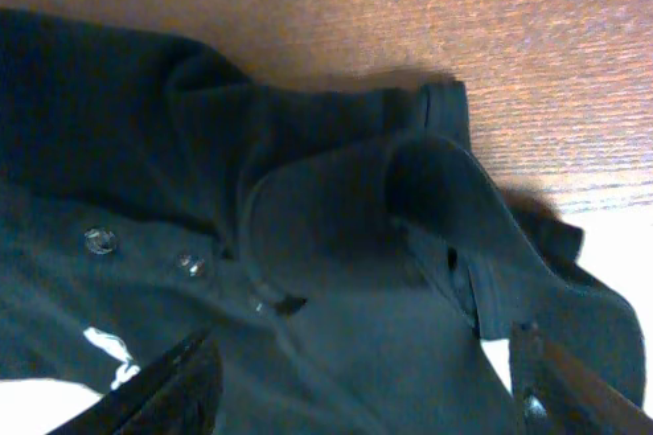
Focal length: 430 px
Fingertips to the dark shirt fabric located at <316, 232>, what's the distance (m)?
0.075

